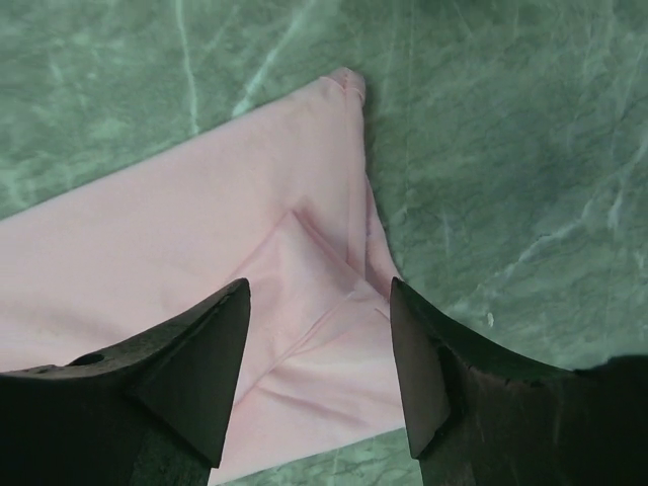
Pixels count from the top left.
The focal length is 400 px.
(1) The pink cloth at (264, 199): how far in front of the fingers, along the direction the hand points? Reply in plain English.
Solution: Moving straight along its axis, the tool tip reaches the level of the pink cloth at (264, 199) after 0.08 m.
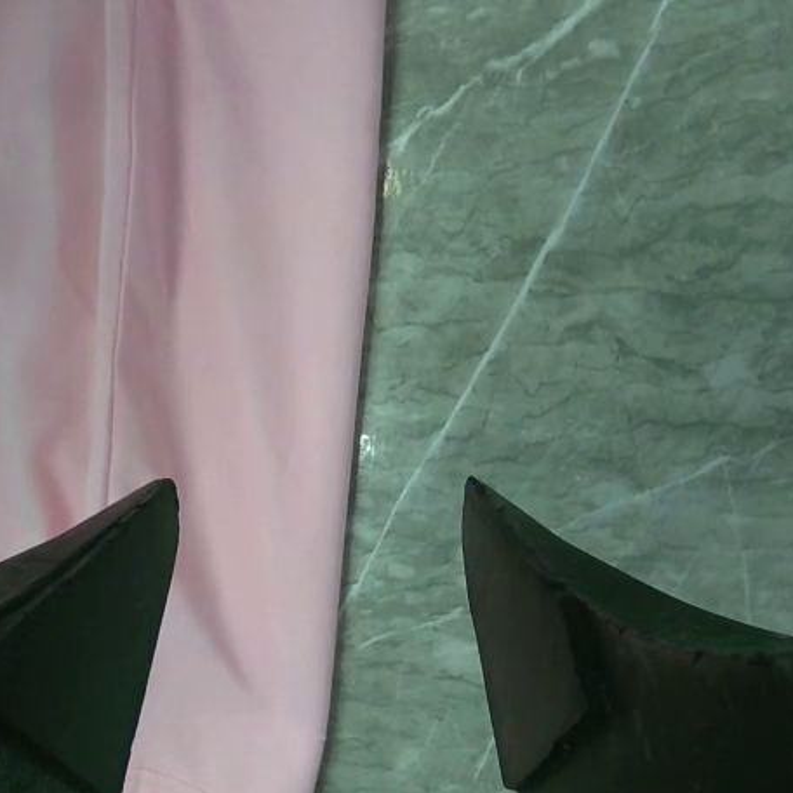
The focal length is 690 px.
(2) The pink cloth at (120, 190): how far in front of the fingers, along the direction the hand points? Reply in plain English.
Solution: Moving straight along its axis, the tool tip reaches the level of the pink cloth at (120, 190) after 0.14 m.
